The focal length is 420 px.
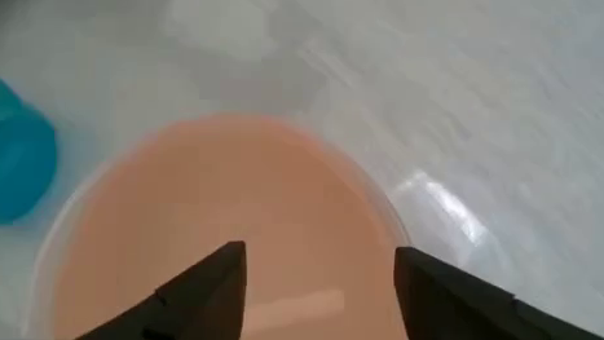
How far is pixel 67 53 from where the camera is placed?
378 mm

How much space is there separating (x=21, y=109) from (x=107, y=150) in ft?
0.282

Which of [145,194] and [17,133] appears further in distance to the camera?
[17,133]

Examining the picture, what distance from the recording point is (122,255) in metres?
0.215

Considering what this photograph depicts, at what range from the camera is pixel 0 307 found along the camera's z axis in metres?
0.315

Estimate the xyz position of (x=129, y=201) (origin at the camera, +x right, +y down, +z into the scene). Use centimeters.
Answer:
(-8.9, 1.6, 21.2)

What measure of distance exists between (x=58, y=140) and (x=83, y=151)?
0.030m

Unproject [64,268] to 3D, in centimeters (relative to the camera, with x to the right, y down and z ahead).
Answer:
(-11.4, 4.7, 19.2)

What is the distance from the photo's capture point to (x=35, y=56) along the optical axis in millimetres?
387

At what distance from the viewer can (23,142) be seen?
1.103 ft

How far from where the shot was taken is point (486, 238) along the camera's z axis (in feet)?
0.813

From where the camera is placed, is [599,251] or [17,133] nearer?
[599,251]

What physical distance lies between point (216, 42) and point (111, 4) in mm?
124

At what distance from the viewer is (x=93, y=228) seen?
203 mm

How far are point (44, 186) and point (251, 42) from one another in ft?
0.682

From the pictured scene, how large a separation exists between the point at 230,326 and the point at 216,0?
32.4 centimetres

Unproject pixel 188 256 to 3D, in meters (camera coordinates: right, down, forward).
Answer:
(-0.063, 0.048, 0.226)

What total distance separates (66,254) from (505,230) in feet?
0.777

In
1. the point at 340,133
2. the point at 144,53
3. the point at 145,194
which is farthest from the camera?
the point at 144,53

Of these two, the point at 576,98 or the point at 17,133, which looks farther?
the point at 17,133

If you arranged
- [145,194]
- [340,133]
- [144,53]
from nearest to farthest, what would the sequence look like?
1. [145,194]
2. [340,133]
3. [144,53]

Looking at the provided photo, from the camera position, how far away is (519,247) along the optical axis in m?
0.242

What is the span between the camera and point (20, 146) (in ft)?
1.098
